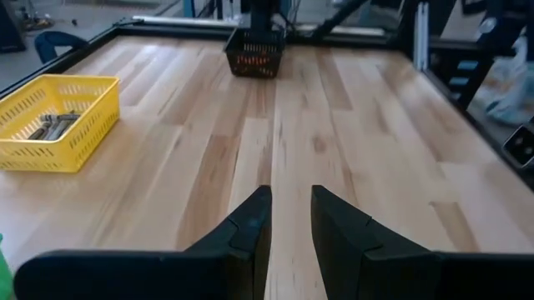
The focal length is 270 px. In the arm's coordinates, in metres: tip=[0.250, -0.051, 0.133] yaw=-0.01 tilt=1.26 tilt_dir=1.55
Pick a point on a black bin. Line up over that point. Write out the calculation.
Black bin: at (253, 54)
Where the gripper would land: below the image
Error right in the image ≈ -0.035 m
Error up in the image ≈ 0.425 m
Image right, in the arm's axes = (cos(yaw), sin(yaw)) = (cos(-0.01), sin(-0.01)) = (1.000, -0.010)
Image up, in the arm's axes = (-sin(yaw), cos(yaw)) = (0.010, 1.000)
Move = error right · image right + error up · image up = -0.035 · (1.000, -0.010) + 0.425 · (0.010, 1.000) = (-0.031, 0.425) m
Target = tip + move = (0.250, -0.051) + (-0.031, 0.425) = (0.219, 0.374) m
Length of the move = √((-0.031)² + 0.425²) = 0.426 m
Lined up before moving (within 0.02 m)? 0.426 ≥ 0.02, so no
